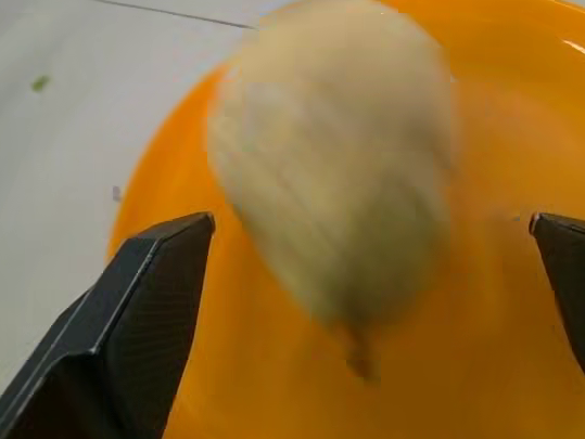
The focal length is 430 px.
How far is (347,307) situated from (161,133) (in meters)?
0.106

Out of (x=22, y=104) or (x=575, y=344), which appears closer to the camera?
(x=575, y=344)

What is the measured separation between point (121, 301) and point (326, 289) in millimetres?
44

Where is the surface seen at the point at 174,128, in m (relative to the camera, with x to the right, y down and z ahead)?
(-0.046, -0.035, 0.166)

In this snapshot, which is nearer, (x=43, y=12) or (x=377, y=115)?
(x=377, y=115)

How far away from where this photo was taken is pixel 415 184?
0.088m

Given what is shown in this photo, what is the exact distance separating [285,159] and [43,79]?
0.228m

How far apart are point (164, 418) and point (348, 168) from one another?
0.059 metres

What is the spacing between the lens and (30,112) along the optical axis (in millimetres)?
241

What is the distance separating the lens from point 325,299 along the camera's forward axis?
95 mm

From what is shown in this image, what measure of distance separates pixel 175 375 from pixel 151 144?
0.105m

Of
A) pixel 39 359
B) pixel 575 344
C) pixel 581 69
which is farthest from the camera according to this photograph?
pixel 581 69

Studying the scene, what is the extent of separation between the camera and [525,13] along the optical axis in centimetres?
15.7

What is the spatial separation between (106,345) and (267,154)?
5.2 cm

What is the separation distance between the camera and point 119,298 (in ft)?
0.210

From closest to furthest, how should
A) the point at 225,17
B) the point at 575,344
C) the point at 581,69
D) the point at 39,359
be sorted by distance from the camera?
the point at 39,359 → the point at 575,344 → the point at 581,69 → the point at 225,17

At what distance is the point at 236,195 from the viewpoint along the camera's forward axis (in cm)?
10.3

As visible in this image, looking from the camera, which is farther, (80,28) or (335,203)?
(80,28)

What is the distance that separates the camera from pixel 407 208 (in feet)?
0.283

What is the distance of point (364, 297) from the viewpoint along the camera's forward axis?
0.308ft

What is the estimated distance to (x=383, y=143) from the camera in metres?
0.093

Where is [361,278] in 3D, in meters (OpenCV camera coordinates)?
(0.014, 0.012, 0.087)

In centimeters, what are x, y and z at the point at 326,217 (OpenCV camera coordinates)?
(0.7, 0.0, 8.8)
